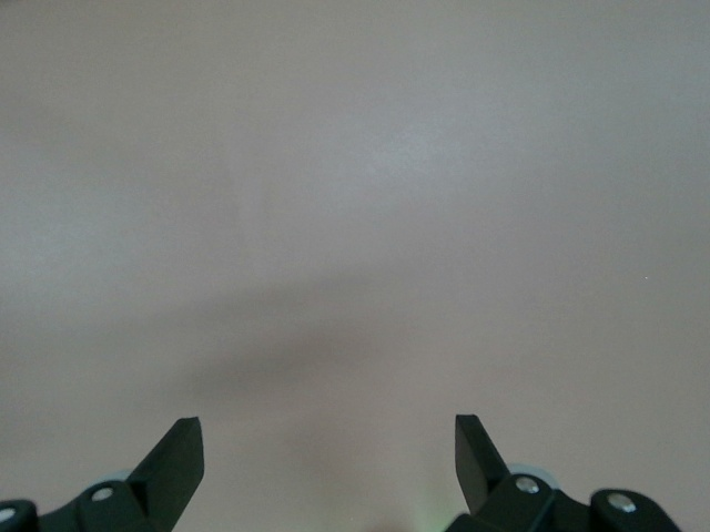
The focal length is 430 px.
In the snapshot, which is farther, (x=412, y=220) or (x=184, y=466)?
(x=412, y=220)

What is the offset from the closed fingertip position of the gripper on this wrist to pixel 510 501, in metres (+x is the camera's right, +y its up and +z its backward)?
(0.047, 0.004, 0.063)

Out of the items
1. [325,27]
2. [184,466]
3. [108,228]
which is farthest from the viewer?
[108,228]

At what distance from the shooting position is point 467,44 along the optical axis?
0.59 meters

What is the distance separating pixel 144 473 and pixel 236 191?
0.54 metres

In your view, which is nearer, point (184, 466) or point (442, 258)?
point (184, 466)

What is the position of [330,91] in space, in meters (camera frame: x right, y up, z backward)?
(-0.039, 0.248, -0.602)

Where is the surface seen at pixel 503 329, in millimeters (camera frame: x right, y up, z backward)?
(219, -93, -645)

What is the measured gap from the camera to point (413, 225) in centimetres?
62.8

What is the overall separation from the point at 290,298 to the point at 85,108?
400 millimetres

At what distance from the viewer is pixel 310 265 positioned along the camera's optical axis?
2.089 feet

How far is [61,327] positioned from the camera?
65.0 centimetres

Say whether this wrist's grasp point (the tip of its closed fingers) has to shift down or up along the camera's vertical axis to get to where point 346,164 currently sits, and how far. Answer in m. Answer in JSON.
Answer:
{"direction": "up", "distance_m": 0.208}

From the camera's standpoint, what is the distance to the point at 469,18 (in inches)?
23.05

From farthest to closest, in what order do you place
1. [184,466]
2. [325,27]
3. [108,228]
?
[108,228]
[325,27]
[184,466]

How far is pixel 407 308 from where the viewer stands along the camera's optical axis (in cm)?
64.4

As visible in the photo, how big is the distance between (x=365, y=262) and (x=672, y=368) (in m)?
0.50

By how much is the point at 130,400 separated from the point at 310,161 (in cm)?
46.3

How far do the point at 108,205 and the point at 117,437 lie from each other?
14.30 inches

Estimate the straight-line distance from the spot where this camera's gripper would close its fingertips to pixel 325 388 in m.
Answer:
0.52

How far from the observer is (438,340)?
2.131 ft

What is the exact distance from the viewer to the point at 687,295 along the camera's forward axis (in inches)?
24.98

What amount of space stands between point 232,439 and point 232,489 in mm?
87

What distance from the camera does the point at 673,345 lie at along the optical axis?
64.5 cm

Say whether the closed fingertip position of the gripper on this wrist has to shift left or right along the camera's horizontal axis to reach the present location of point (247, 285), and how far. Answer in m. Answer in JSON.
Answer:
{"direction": "left", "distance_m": 0.153}

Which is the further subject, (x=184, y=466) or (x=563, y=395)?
(x=563, y=395)

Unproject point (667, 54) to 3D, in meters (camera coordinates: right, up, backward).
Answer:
(0.428, 0.295, -0.589)
